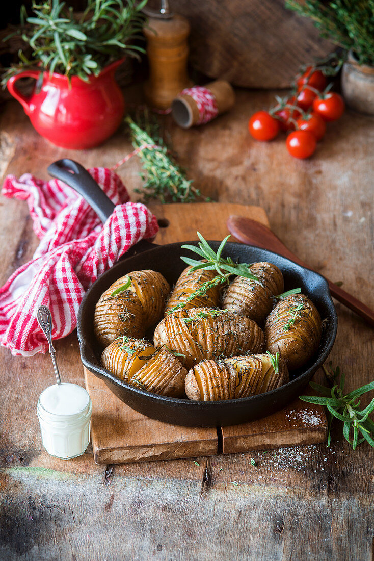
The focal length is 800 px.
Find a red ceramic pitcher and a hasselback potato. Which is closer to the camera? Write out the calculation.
Red ceramic pitcher: pixel (73, 106), depth ≈ 107.9 cm
Hasselback potato: pixel (207, 334), depth ≈ 73.3 cm
Depths: 73.3 < 107.9
Closer: hasselback potato
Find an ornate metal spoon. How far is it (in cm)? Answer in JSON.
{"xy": [48, 332], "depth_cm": 75.3}
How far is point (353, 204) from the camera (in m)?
1.059
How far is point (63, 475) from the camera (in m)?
0.746
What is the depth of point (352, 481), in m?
0.740
